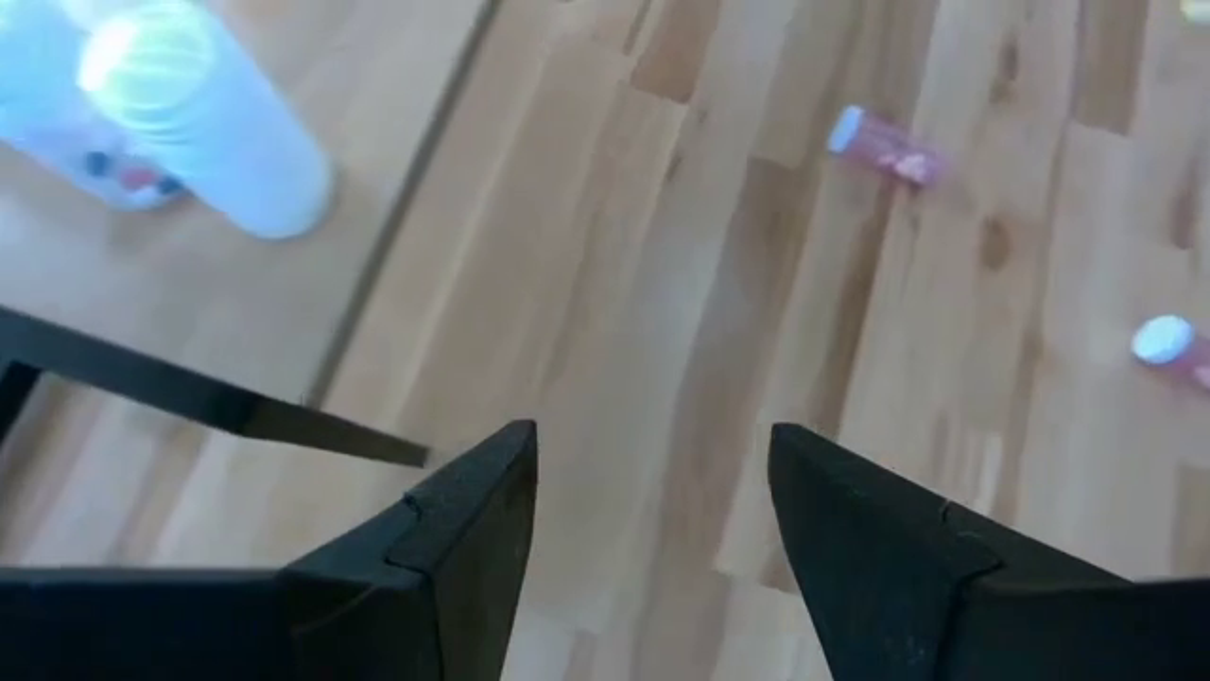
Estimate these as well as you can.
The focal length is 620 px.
If this photo were printed on thin paper and viewed through the back against a light, would the white bottle @ (x=174, y=82) appear to the right or left of the pink bottle @ (x=866, y=140)? right
Which side of the white bottle @ (x=174, y=82) needs a block so the pink bottle @ (x=866, y=140) can't slide sideways into it, right or left, from the camera's view? right
With +z pointing forward from the camera, does the pink bottle @ (x=866, y=140) have the greater z coordinate compared with the white bottle @ (x=174, y=82)? yes
